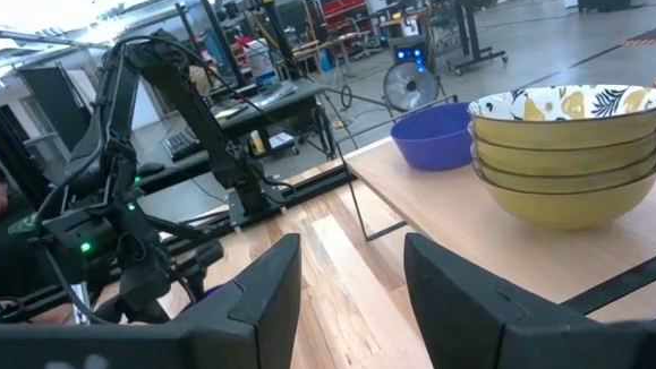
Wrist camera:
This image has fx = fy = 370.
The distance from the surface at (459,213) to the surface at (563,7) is 571 cm.
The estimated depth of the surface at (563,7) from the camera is 470 cm.
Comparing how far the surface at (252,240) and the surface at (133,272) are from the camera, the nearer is the surface at (133,272).
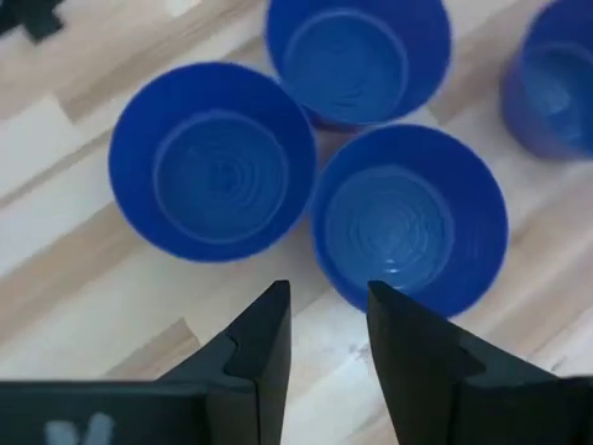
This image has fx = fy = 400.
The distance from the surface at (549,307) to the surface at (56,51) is 38 cm.
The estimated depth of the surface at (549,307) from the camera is 28 cm.
